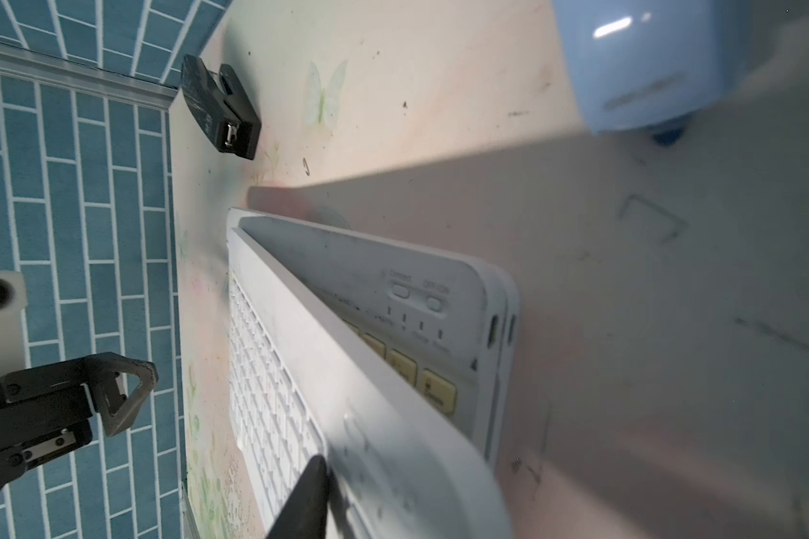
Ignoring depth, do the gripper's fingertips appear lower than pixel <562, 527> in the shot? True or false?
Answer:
False.
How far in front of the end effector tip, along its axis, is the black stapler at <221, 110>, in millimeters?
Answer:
208 millimeters.
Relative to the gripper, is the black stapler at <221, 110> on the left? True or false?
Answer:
True.
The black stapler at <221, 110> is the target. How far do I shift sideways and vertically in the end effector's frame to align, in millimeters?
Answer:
115 millimeters to the left, then 87 millimeters up.
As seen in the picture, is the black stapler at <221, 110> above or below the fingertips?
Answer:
Above.
